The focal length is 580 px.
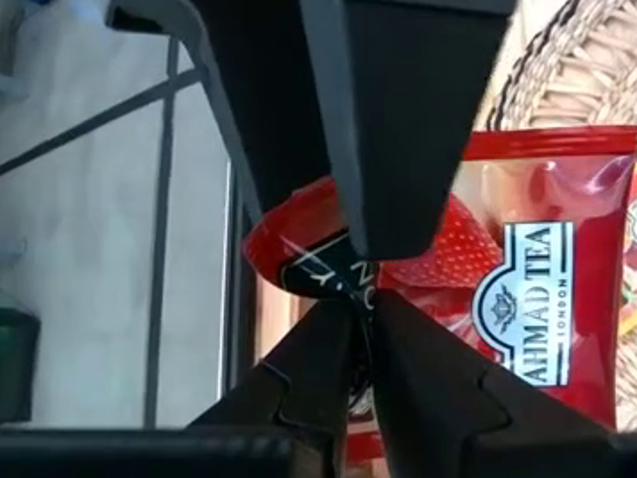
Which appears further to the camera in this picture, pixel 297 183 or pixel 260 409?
pixel 297 183

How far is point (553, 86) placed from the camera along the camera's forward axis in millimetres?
346

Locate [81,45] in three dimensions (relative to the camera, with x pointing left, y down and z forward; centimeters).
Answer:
(121.3, -98.8, 290.3)

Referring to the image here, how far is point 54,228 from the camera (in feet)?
8.933

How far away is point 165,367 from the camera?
6.524 feet

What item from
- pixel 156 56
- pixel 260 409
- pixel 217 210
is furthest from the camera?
pixel 156 56

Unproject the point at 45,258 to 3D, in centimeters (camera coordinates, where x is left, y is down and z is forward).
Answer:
(129.3, 9.3, 272.2)

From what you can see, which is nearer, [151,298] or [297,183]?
[297,183]

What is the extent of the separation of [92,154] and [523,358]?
9.017 feet

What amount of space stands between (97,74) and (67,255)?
87.1 centimetres

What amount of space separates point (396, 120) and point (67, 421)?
2613 mm

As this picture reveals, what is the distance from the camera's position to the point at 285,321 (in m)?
0.472

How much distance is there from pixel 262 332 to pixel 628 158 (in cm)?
41.1

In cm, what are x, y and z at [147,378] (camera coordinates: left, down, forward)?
(60.1, 49.0, 204.2)

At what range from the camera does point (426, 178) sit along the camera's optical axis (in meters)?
0.079

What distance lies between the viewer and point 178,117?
218.4 cm

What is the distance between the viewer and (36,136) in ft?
10.045

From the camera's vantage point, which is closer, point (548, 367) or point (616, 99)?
point (548, 367)

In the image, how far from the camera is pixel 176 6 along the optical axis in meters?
0.119

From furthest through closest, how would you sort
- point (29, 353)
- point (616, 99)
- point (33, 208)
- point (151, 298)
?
point (33, 208) → point (29, 353) → point (151, 298) → point (616, 99)

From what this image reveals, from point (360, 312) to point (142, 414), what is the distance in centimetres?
211.7

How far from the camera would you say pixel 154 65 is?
7.795 ft

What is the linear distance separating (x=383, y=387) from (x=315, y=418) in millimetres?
32
